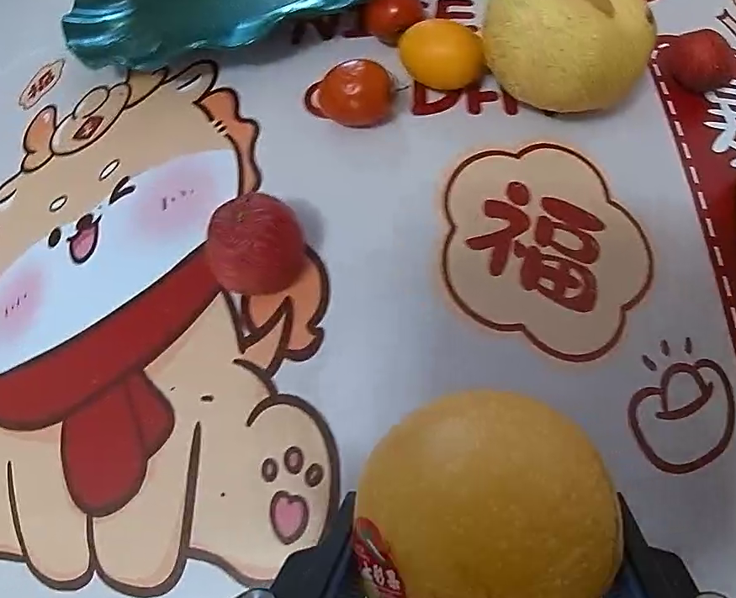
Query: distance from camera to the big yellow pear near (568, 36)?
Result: 0.155 m or so.
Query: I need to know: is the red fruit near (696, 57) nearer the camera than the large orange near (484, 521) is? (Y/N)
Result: N
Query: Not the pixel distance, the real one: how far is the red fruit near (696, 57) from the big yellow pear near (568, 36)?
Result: Estimated: 0.084 m.
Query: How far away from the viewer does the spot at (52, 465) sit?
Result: About 0.175 m from the camera.
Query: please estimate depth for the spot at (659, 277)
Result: Roughly 0.172 m from the viewpoint.
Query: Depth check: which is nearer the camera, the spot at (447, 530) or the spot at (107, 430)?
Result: the spot at (447, 530)
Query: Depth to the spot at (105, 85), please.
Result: I'd say 0.251 m.
